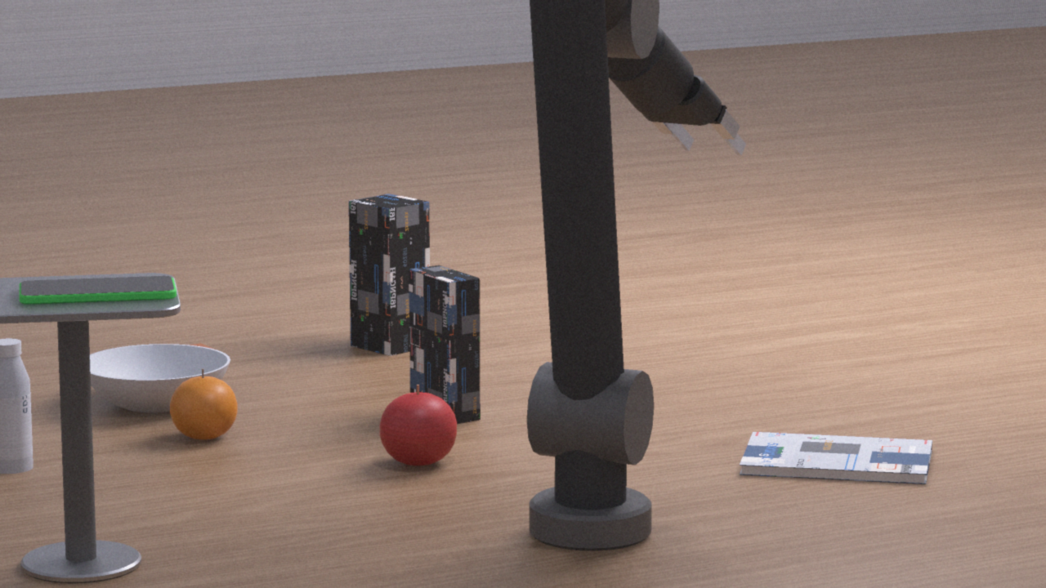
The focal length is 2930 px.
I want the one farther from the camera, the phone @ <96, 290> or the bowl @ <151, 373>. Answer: The bowl
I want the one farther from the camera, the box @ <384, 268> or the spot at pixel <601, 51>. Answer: The box @ <384, 268>
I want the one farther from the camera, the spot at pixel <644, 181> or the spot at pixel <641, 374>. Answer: The spot at pixel <644, 181>
